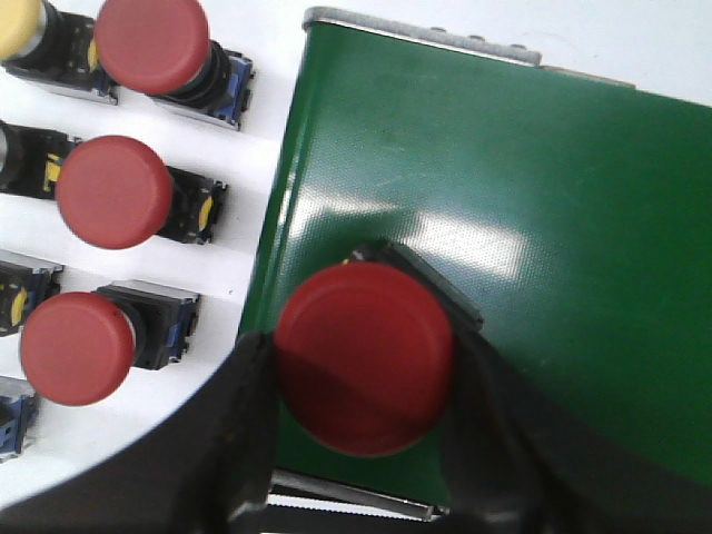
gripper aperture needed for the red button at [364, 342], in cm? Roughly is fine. Probably around 4 centimeters.
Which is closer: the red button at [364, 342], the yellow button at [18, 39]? The red button is in front.
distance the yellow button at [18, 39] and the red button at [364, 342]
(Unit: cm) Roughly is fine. The distance is about 16 centimeters.
